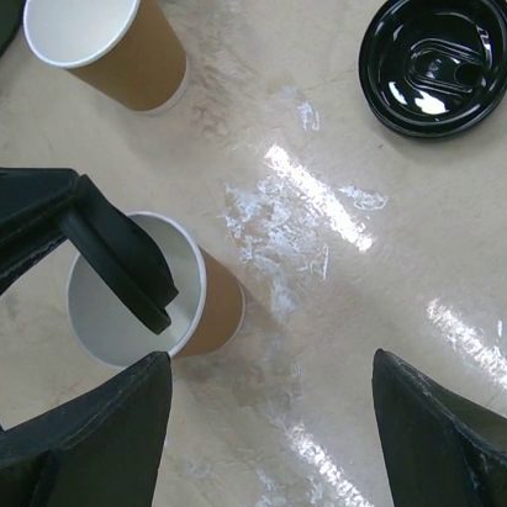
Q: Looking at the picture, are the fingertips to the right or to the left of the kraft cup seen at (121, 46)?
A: Right.
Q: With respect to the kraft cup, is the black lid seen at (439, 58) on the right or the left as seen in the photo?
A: Right.
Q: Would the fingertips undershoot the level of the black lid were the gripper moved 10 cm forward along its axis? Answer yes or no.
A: Yes.
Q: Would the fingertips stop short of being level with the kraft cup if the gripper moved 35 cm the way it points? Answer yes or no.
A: No.
